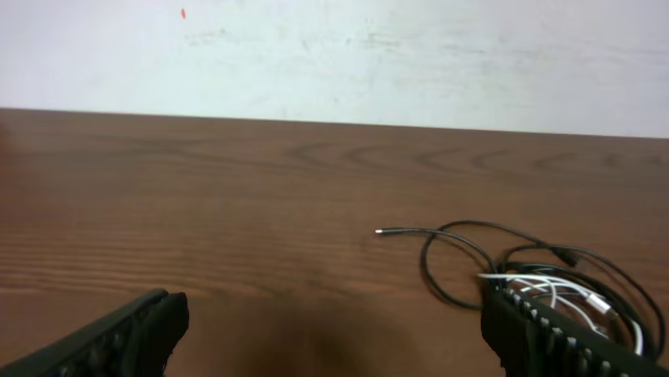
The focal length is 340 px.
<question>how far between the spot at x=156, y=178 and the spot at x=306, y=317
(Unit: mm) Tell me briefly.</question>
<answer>~290 millimetres</answer>
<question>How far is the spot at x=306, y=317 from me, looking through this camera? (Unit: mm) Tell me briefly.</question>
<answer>Somewhere near 321 millimetres.</answer>
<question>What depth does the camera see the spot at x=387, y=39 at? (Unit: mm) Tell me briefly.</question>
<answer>Depth: 516 millimetres.</answer>
